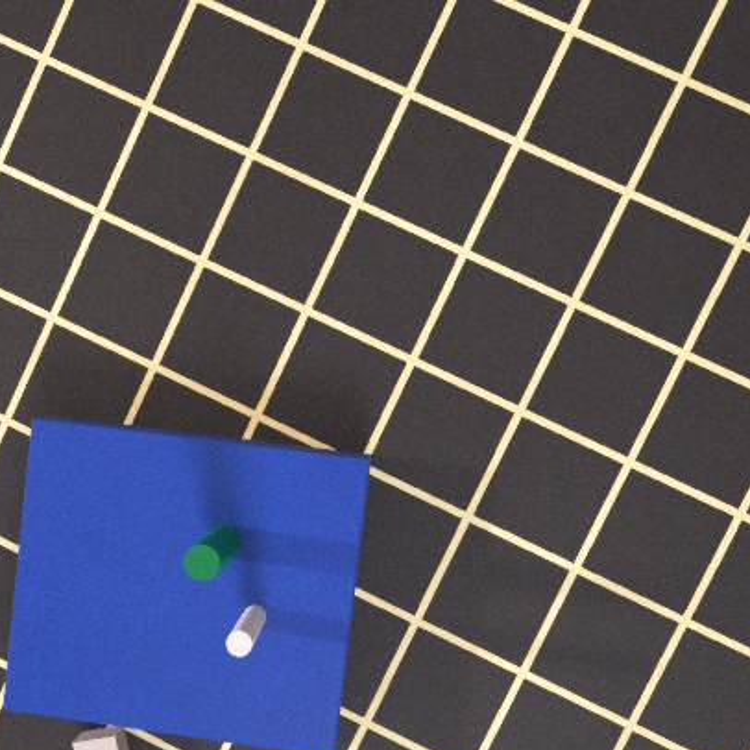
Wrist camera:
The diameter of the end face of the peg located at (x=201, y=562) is 0.008 m.
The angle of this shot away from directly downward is 1 deg.
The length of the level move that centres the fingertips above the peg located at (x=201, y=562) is 0.027 m.
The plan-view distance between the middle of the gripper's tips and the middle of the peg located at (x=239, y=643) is 0.019 m.
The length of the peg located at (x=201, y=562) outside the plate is 0.033 m.
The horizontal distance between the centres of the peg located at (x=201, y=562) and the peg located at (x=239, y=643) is 0.020 m.
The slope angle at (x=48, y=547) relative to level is 0 deg.
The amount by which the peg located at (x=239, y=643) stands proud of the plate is 0.028 m.
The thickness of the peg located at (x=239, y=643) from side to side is 0.006 m.
